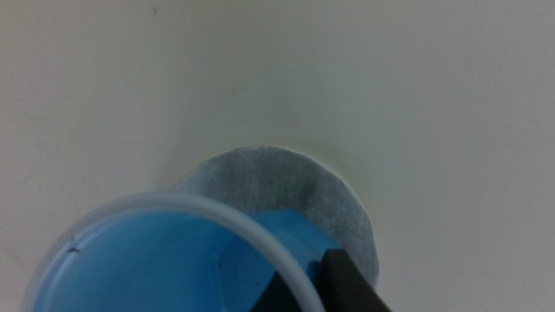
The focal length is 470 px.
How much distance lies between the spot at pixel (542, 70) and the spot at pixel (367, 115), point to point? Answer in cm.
~6.1 cm
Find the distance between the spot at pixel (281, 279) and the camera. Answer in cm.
~9.8 cm
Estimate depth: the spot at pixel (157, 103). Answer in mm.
~188 mm
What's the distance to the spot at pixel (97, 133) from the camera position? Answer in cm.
~19.3 cm
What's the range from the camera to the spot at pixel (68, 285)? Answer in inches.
~5.9 in
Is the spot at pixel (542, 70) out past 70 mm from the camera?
Yes
